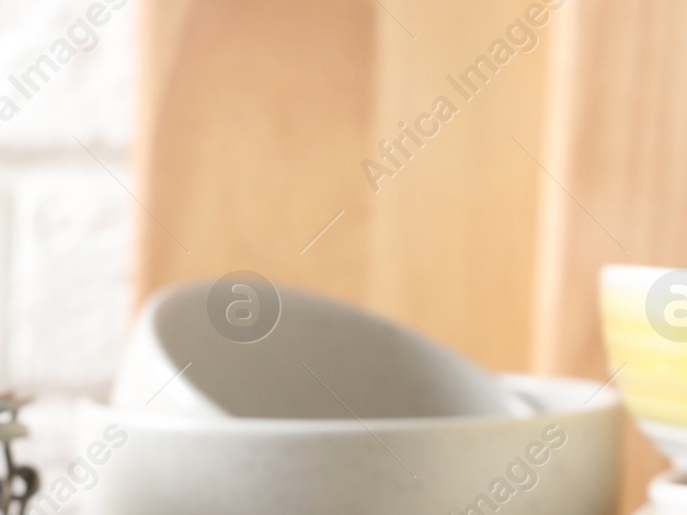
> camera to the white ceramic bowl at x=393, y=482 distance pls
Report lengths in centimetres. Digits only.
72.5
